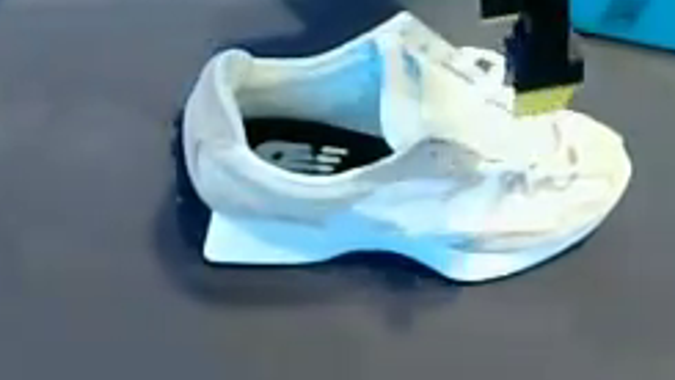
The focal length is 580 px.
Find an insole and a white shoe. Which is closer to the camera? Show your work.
Insole: pixel (301, 147), depth ≈ 34.0 cm
White shoe: pixel (387, 183), depth ≈ 28.3 cm
Depths: 28.3 < 34.0
Closer to the camera: white shoe
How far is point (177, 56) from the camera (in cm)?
42.6
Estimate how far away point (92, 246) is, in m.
0.345
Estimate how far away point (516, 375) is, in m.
0.330
